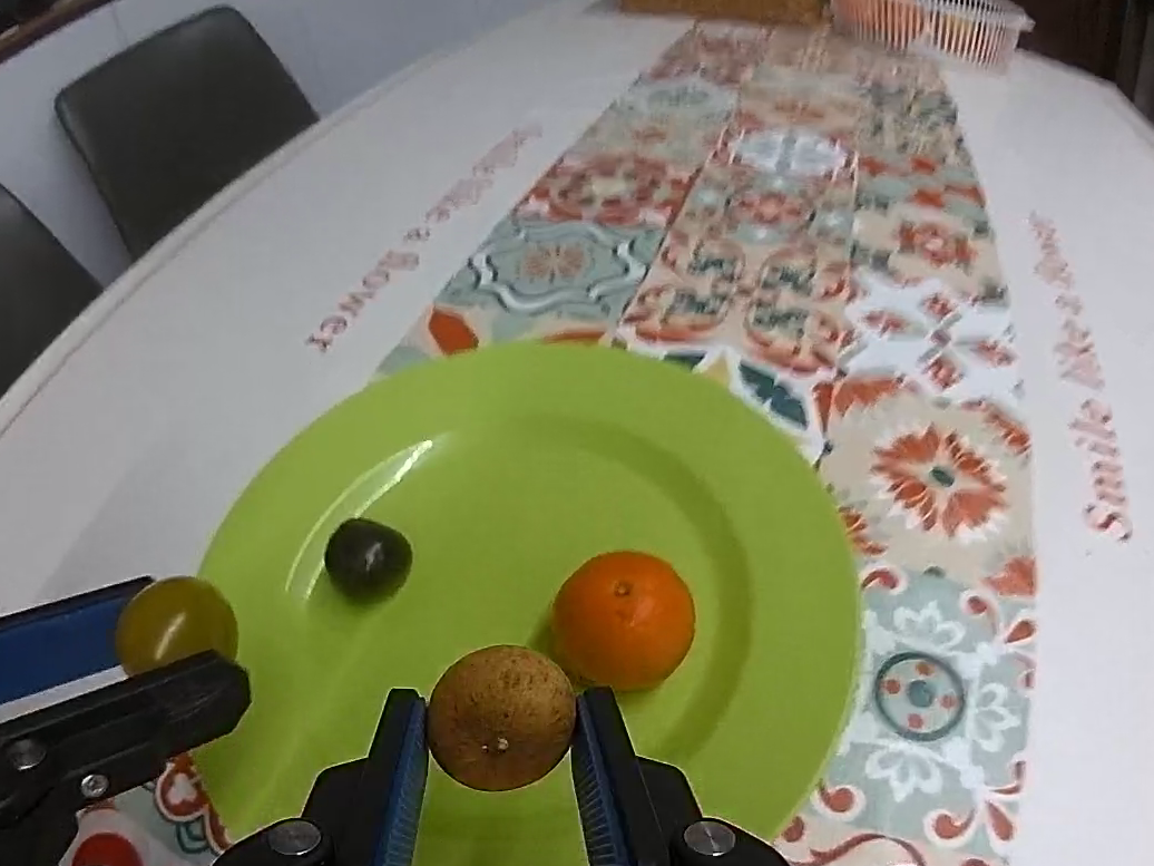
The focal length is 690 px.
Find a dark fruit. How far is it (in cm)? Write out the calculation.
Pixel: (368, 556)
Endpoints: (325, 546), (407, 576)
Apparent span = sqrt((407 - 325)**2 + (576 - 546)**2) = 87 px
Actual span ~ 2.9 cm
Distance = focal length * actual span / apparent span = 690 * 2.9 / 87 = 23.0 cm
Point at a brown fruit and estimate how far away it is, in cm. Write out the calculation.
Pixel: (504, 702)
Endpoints: (428, 714), (574, 721)
Apparent span = sqrt((574 - 428)**2 + (721 - 714)**2) = 146 px
Actual span ~ 2.5 cm
Distance = focal length * actual span / apparent span = 690 * 2.5 / 146 = 11.8 cm
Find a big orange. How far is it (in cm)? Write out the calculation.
Pixel: (622, 618)
Endpoints: (551, 620), (694, 620)
Apparent span = 694 - 551 = 143 px
Actual span ~ 3.9 cm
Distance = focal length * actual span / apparent span = 690 * 3.9 / 143 = 18.8 cm
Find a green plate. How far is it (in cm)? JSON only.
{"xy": [517, 461], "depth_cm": 25.3}
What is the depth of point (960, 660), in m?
0.181
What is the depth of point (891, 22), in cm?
52.7
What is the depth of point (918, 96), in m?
0.446
